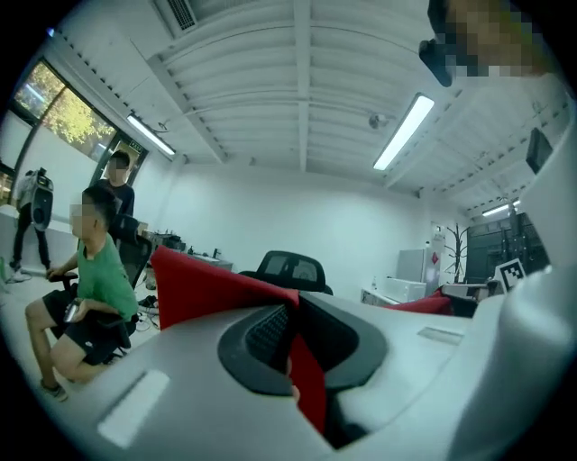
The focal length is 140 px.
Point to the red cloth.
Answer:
(204, 285)

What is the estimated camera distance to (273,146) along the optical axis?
211.9cm

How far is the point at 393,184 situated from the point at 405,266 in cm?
160.0

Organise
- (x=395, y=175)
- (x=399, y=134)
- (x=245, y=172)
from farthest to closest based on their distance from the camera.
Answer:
(x=245, y=172) → (x=395, y=175) → (x=399, y=134)

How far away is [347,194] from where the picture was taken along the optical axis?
2.266 metres

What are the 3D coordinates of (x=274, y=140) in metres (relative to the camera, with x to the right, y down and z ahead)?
(-0.267, -1.444, 1.969)

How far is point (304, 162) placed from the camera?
7.079 ft

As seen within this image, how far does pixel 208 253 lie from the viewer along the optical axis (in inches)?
86.22

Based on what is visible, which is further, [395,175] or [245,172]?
[245,172]

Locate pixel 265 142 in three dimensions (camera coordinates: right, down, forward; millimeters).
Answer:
(-433, -1464, 2061)

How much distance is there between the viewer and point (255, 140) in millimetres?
2042

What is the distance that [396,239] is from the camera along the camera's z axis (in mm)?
2050

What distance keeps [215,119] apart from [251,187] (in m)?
1.305

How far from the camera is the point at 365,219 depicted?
7.076ft

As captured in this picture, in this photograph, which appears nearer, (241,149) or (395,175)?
(395,175)

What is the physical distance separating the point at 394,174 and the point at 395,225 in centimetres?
91.5

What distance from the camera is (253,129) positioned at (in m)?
1.785

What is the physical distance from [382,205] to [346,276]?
1.443 metres
